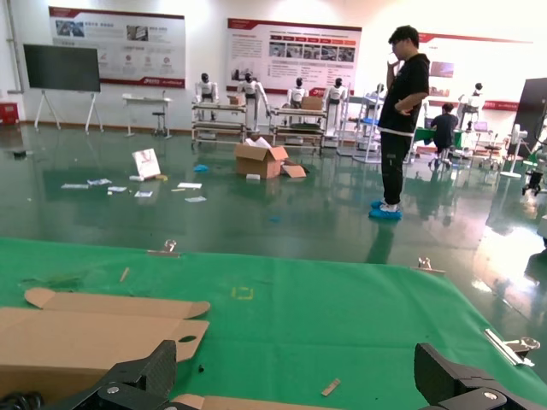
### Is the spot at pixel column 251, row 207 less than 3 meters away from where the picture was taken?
Nope

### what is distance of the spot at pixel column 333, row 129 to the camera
701.1 centimeters

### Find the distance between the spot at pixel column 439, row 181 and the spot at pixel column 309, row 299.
552.5 centimeters

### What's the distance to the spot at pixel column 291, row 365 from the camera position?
46.5 centimeters

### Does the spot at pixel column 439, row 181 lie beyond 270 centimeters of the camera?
Yep

